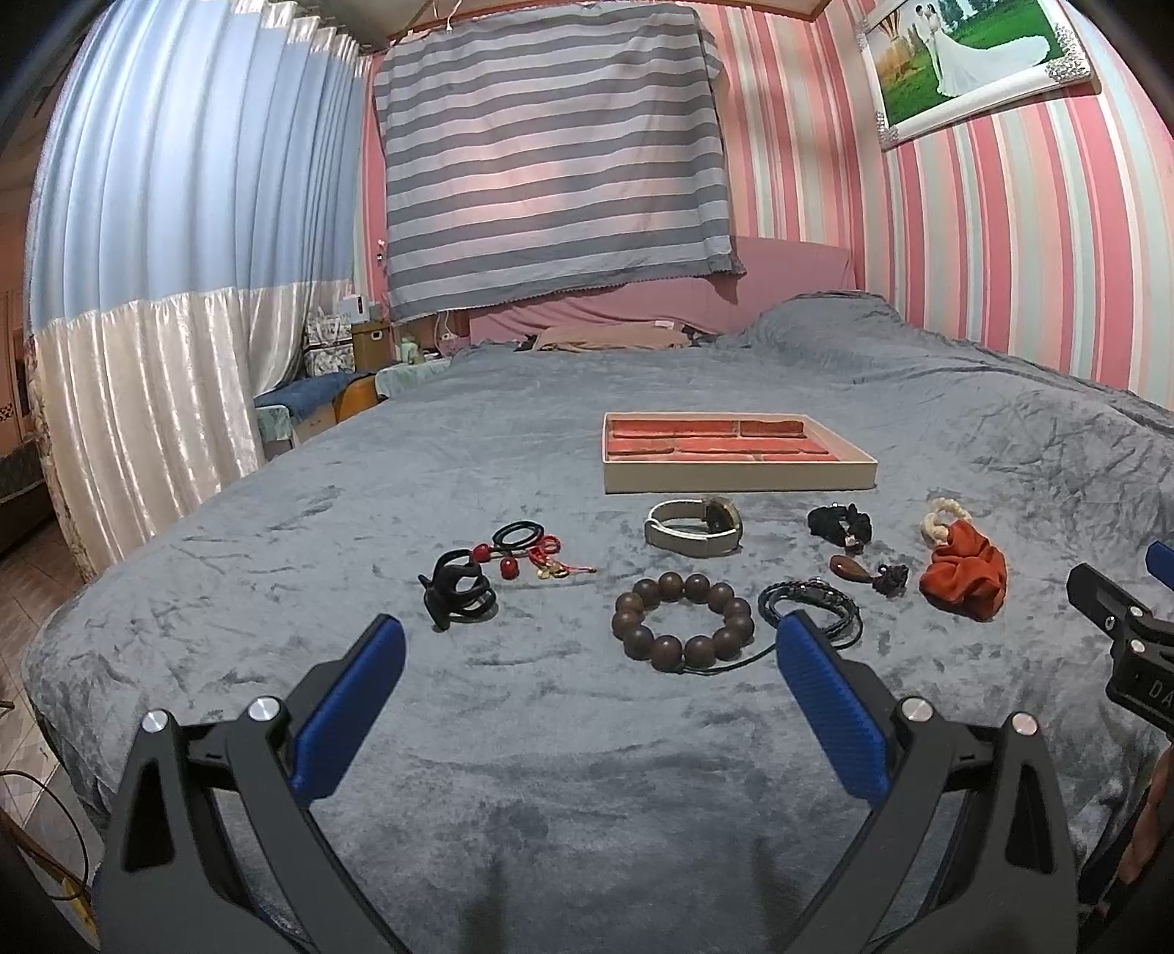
The beige watch located at x=719, y=514 is roughly 8 centimetres across.
Looking at the grey plush bed cover located at x=544, y=793 and the black scrunchie located at x=845, y=528, the camera sits closer to the grey plush bed cover.
